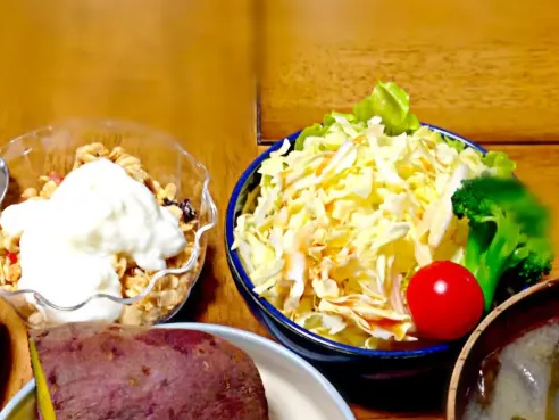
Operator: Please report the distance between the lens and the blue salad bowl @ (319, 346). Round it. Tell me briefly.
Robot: The camera is separated from the blue salad bowl @ (319, 346) by 45 cm.
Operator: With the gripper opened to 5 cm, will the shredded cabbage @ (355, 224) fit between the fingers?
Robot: Nope
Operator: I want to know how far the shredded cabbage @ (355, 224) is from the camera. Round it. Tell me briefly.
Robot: The depth of the shredded cabbage @ (355, 224) is 47 cm.
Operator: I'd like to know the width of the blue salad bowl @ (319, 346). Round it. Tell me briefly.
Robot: The real-world width of the blue salad bowl @ (319, 346) is close to 10 cm.
